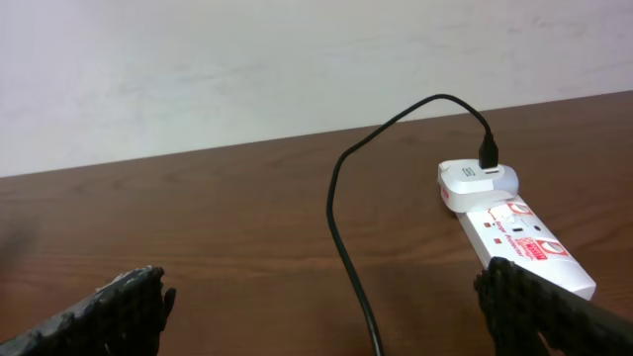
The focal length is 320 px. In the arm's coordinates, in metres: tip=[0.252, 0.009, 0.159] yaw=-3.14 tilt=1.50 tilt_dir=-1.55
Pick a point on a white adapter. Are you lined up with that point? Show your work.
White adapter: pixel (478, 183)
Going straight down, the gripper lands: below the picture
Offset right in the picture ~ 0.144 m
Offset up in the picture ~ 0.213 m
Picture right, in the arm's axes = (cos(yaw), sin(yaw)) = (cos(-3.14), sin(-3.14)) = (-1.000, -0.002)
Picture up, in the arm's axes = (-sin(yaw), cos(yaw)) = (0.002, -1.000)
Move = offset right * picture right + offset up * picture up = 0.144 * (-1.000, -0.002) + 0.213 * (0.002, -1.000) = (-0.144, -0.213) m
Target = tip + move = (0.252, 0.009) + (-0.144, -0.213) = (0.108, -0.204) m
Distance to move = sqrt((-0.144)**2 + (-0.213)**2) = 0.257 m
Lined up (within 0.02 m)? 0.257 >= 0.02, so no
